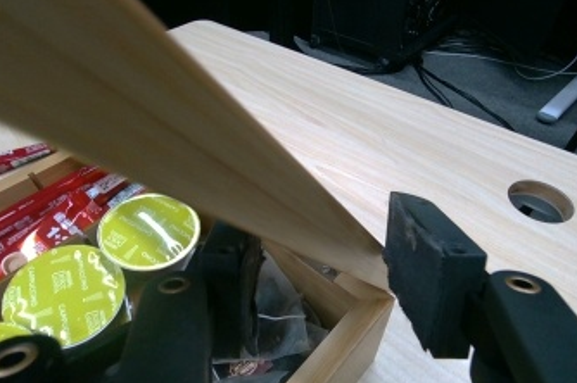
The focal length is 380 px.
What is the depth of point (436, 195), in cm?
32.2
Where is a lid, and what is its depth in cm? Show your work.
Pixel: (64, 292)
Opposite edges: (19, 269), (115, 314)
Span in the image = sqrt((115 - 19)**2 + (314 - 269)**2) = 106 px
Real span ~ 5.3 cm
Distance from the camera = focal length * real span / span in the image = 380 * 5.3 / 106 = 19.0 cm
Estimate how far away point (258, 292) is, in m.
0.174
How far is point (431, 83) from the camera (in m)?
1.672
